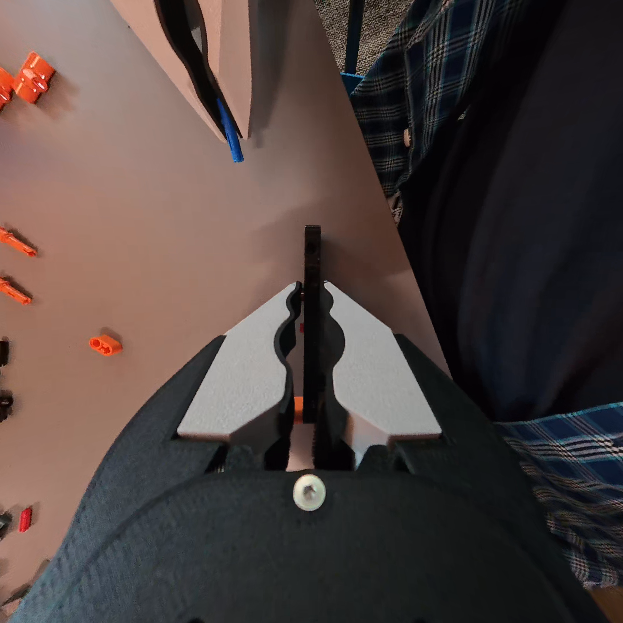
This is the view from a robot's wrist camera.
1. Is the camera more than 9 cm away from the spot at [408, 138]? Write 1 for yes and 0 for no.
1
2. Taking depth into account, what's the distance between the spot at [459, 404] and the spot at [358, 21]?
74.9 cm
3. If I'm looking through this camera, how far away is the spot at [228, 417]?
6.7 cm
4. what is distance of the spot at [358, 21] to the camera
51.8 cm
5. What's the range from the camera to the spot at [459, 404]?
7.0 cm
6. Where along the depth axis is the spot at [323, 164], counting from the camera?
14.8 cm
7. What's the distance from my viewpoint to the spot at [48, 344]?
16.9 cm
